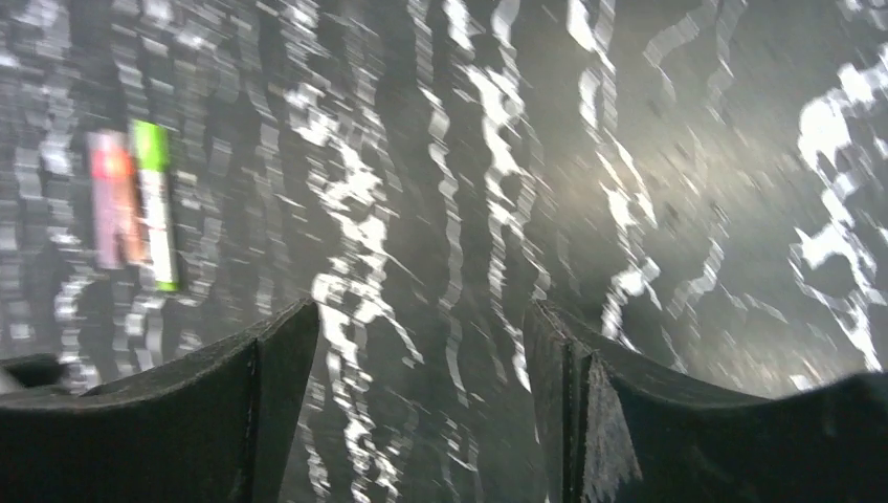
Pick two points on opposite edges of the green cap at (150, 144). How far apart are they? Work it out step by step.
True span ≈ 4.0 cm
Edges: (150, 123), (150, 170)
Span in the image = 170 - 123 = 47 px
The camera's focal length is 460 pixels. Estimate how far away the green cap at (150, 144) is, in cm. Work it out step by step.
Depth = focal length × true span / span in the image = 460 × 4.0 / 47 = 39.1 cm
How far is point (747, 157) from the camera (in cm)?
21.5
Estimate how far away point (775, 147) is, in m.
0.21
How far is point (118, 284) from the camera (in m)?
0.41
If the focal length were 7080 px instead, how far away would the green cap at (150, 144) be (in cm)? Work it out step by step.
Depth = focal length × true span / span in the image = 7080 × 4.0 / 47 = 602.6 cm
